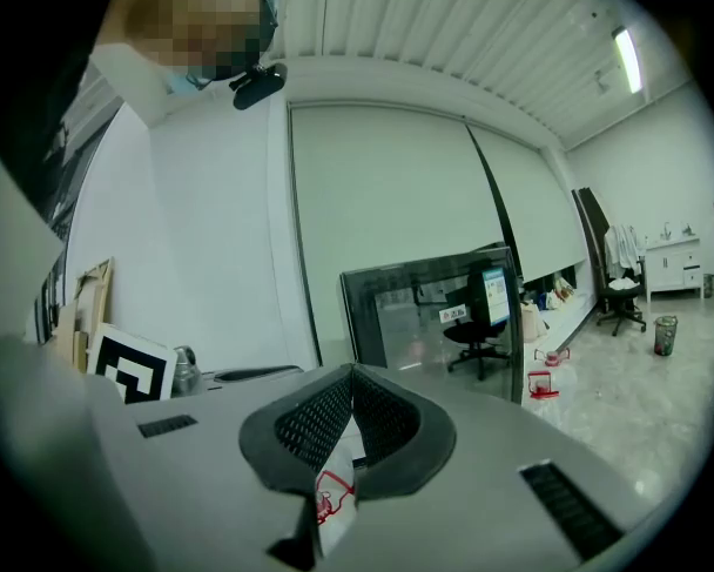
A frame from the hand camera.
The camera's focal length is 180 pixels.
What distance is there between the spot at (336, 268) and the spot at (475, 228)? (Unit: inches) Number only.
46.6
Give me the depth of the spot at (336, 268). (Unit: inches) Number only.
40.3
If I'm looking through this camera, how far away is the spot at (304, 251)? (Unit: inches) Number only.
39.2
